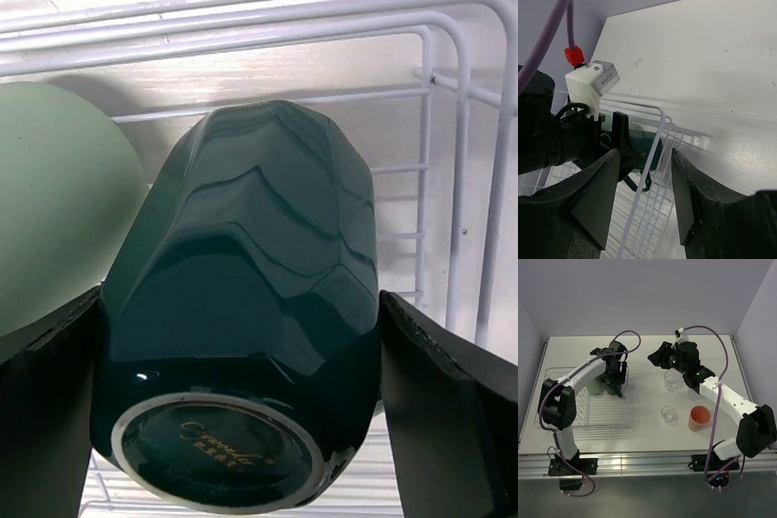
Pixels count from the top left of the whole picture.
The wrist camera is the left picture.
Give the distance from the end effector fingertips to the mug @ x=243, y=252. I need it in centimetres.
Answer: My estimate: 4.7 centimeters.
